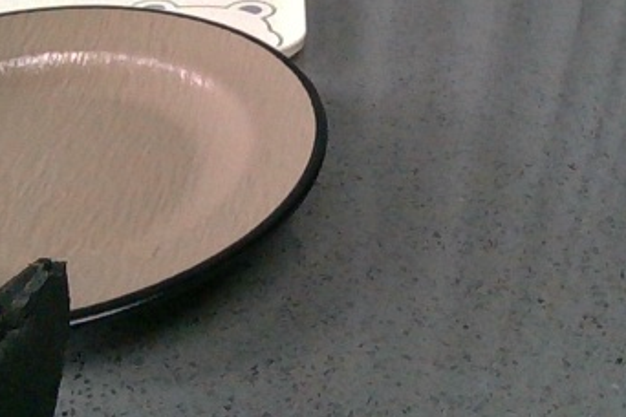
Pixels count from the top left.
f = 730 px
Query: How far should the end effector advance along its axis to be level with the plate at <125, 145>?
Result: 20.2 cm
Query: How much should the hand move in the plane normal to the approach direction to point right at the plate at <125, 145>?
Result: left 8.3 cm, down 10.5 cm
